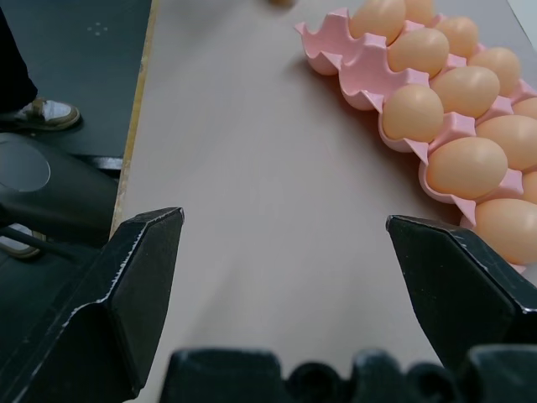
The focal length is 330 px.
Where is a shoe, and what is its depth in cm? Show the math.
Pixel: (44, 113)
Edge pixels: (39, 129), (41, 98)
Span in pixels = √((41 - 39)² + (129 - 98)²) = 31 px
Actual span ≈ 10.5 cm
Distance from the camera = focal length · actual span / span in pixels = 330 · 10.5 / 31 = 111.8 cm
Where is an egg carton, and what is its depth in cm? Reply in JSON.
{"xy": [358, 60], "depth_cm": 25.4}
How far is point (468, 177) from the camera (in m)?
0.197
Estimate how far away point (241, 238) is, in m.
0.192
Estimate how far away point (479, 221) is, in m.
0.197
